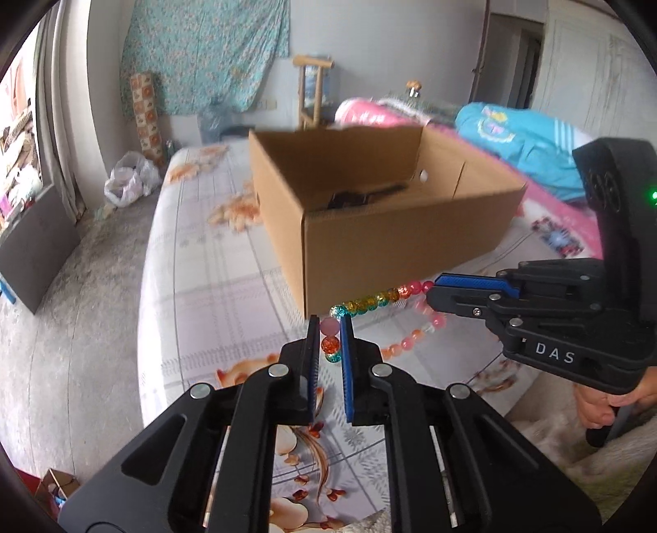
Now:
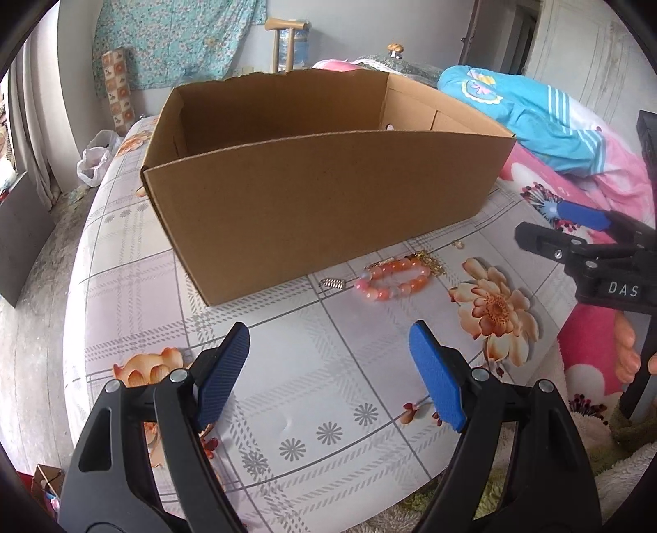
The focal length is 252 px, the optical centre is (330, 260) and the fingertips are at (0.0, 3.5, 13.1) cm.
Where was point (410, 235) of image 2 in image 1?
[447, 266]
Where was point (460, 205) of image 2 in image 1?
[483, 243]
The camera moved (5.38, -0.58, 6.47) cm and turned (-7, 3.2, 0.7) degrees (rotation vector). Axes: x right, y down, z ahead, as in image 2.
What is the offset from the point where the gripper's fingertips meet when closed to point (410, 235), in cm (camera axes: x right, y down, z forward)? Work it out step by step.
Match in image 1: (447, 266)
Lens distortion: too large to triangulate
Depth by eye ≈ 22.4 cm
Right of the camera ≈ 7.4 cm
Down from the camera ≈ -2.4 cm
Offset = (right, down, depth) - fingertips = (7.4, -2.4, 22.4) - (0.0, 3.5, 13.1) = (7.4, -5.9, 9.3) cm
Between the fingers? no
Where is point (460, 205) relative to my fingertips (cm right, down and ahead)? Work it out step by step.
Match in image 1: (483, 243)
Lens distortion: too large to triangulate
Depth by eye ≈ 22.6 cm
Right of the camera ≈ 13.1 cm
Down from the camera ≈ -5.5 cm
Offset = (right, down, depth) - fingertips = (13.1, -5.5, 22.6) - (0.0, 3.5, 13.1) = (13.1, -9.0, 9.5) cm
Between the fingers? no
